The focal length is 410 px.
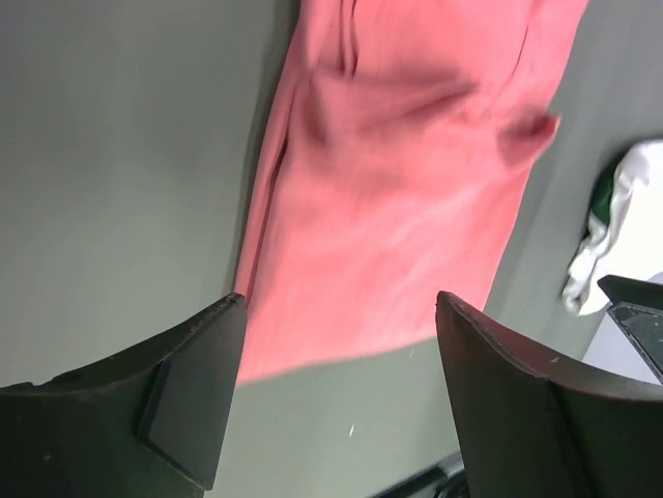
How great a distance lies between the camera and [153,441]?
0.253 feet

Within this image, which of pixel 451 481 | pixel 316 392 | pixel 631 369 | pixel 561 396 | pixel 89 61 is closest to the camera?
pixel 561 396

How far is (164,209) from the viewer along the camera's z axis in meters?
0.199

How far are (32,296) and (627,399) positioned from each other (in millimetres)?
217

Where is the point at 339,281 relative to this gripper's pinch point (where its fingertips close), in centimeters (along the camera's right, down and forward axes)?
(0.1, 0.2, 12.1)

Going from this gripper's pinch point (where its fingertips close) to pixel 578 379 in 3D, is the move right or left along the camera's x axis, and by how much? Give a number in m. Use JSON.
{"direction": "right", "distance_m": 0.042}

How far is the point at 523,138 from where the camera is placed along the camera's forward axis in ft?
1.006

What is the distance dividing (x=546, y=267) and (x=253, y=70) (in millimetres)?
423

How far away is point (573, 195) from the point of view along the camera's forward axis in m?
0.450

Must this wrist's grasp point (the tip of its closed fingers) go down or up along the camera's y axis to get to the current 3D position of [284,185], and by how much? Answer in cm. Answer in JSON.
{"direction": "up", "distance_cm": 5.3}

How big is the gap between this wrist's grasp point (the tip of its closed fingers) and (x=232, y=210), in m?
0.101

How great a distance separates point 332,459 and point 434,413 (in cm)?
14.6

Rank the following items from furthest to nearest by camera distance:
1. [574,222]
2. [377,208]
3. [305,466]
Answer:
[574,222] > [305,466] > [377,208]

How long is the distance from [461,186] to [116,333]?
0.729ft

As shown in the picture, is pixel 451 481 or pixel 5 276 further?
pixel 451 481

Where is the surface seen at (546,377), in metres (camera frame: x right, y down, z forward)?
(0.038, 0.023, 0.073)

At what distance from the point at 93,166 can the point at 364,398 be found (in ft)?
0.956

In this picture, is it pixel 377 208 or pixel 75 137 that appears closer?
pixel 75 137

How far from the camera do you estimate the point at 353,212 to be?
0.241 m

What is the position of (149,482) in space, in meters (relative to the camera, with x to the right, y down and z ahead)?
(-0.037, 0.045, 0.078)

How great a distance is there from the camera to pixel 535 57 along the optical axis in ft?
0.926

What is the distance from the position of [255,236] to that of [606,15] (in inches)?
14.33

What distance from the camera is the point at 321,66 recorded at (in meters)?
0.191

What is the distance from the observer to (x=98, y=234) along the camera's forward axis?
18.7 cm

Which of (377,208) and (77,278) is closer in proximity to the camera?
(77,278)

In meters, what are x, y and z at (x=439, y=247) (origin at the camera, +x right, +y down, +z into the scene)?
(0.083, -0.002, 0.328)

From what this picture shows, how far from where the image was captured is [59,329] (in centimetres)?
19.3
